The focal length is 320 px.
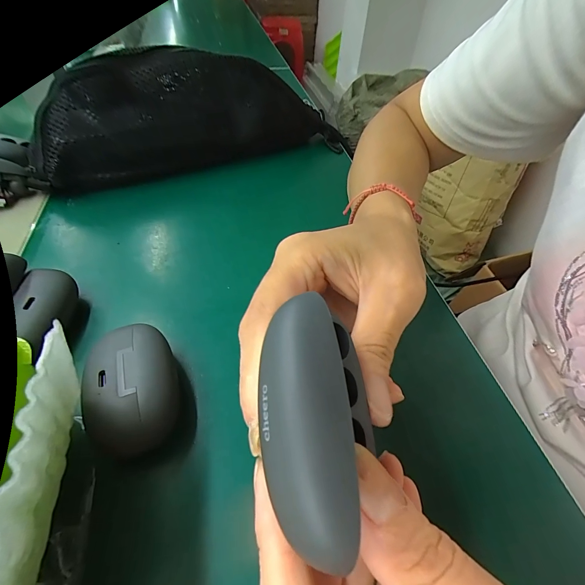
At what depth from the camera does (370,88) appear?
1.198 meters

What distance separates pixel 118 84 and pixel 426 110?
271mm

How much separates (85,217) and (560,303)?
40.1 centimetres

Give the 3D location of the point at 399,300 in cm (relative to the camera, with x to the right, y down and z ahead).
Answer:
(4.4, 0.3, 13.2)

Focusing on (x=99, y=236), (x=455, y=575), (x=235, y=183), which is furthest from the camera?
(x=235, y=183)

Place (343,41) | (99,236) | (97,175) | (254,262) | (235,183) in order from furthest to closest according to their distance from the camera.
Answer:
(343,41)
(254,262)
(235,183)
(99,236)
(97,175)

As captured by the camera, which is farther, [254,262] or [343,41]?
[343,41]

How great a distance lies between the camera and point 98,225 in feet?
1.048

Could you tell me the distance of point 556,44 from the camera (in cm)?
18.0

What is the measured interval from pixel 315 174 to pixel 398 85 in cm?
120.2

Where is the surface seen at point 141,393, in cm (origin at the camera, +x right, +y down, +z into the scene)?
(-7.1, 4.8, 15.0)

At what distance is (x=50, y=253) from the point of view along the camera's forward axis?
12.15 inches

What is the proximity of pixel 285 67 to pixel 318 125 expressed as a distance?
290mm

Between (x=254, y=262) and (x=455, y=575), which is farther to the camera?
(x=254, y=262)

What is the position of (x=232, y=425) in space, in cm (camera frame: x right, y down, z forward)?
(-3.2, 7.0, 16.8)

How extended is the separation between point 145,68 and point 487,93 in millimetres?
285

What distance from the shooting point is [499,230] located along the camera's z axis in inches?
38.61

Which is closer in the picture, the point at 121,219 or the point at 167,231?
the point at 121,219

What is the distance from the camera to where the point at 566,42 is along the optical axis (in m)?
0.175

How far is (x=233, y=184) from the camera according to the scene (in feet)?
1.191

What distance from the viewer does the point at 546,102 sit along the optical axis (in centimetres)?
20.4

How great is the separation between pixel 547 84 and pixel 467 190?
741mm

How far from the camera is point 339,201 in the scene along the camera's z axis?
435 millimetres
